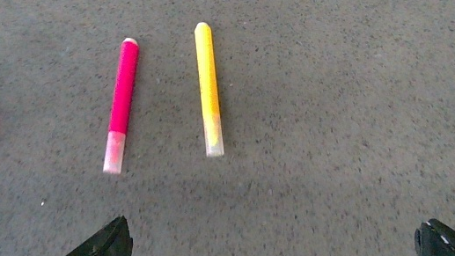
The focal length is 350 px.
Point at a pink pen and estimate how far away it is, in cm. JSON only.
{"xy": [129, 47], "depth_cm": 33.5}
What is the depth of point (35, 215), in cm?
31.1
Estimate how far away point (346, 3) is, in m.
0.34
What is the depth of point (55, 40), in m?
0.36
